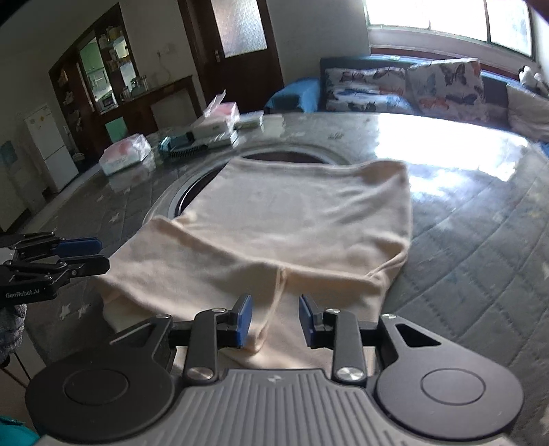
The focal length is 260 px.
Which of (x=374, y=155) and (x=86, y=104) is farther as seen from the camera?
(x=86, y=104)

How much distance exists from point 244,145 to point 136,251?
0.33 meters

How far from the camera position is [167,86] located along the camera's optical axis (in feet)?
6.28

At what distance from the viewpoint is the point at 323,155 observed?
0.39m

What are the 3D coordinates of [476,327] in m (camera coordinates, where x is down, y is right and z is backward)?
(0.071, 0.160, -0.146)

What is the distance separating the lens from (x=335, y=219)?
0.27 metres

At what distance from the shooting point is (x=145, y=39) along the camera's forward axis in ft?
6.12

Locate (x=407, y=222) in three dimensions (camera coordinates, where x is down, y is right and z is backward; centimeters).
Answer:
(-1.5, 13.3, -23.2)

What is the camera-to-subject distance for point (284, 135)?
48.9 cm

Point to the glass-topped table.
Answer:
(480,213)

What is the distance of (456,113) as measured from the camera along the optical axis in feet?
4.24

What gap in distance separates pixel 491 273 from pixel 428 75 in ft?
6.10

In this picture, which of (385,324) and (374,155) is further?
(374,155)

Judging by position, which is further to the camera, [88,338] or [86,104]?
[86,104]

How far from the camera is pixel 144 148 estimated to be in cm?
57.7

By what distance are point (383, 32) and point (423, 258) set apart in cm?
264.8

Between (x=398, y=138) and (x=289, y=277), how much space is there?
1.202 ft

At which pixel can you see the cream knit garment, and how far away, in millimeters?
[275, 233], 271 millimeters

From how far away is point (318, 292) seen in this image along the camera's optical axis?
19.2cm
